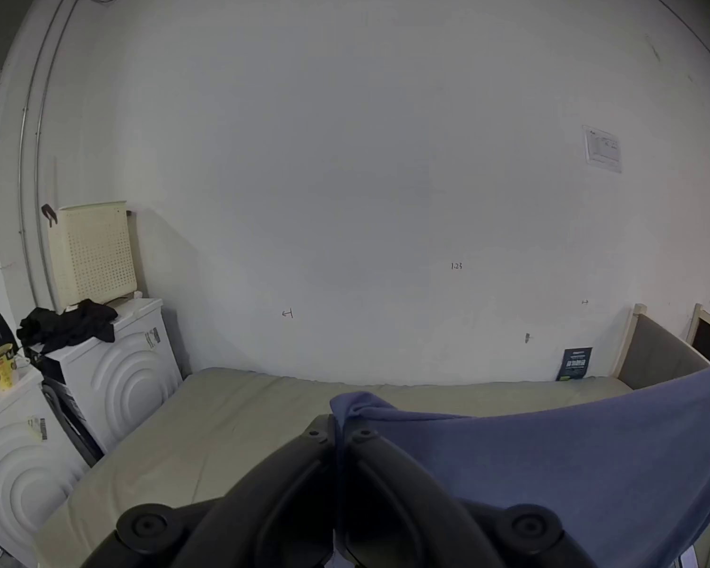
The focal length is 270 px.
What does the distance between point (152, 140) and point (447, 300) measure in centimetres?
149.4

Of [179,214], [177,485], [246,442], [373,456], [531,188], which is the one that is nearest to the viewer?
[373,456]

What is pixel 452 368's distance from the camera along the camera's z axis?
1.021 metres

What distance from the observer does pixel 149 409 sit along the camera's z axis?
33.38 inches

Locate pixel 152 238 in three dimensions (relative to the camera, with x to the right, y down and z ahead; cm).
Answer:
(-98.3, -23.9, 105.7)

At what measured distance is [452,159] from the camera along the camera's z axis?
821 mm

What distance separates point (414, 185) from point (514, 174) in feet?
1.207

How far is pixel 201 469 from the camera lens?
561 mm

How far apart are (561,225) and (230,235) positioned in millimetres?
1297

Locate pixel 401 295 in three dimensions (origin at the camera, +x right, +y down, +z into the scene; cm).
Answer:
(17.1, 4.1, 97.2)

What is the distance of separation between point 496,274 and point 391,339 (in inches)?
18.43

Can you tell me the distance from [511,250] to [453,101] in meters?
0.565

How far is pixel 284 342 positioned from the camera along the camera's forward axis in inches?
43.09

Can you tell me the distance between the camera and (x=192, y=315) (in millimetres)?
1136

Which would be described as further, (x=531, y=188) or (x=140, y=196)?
(x=140, y=196)

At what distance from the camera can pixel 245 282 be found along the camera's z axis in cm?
104.6

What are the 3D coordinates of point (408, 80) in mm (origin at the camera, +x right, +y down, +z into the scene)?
(195, -712, 757)

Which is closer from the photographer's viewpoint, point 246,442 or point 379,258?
point 246,442

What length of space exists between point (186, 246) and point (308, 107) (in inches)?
30.57

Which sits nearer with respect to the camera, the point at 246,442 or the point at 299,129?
the point at 246,442

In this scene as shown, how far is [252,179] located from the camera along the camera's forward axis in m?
0.929

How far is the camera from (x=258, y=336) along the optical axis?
1.106 m

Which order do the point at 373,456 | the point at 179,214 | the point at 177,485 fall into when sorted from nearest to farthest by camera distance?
the point at 373,456
the point at 177,485
the point at 179,214
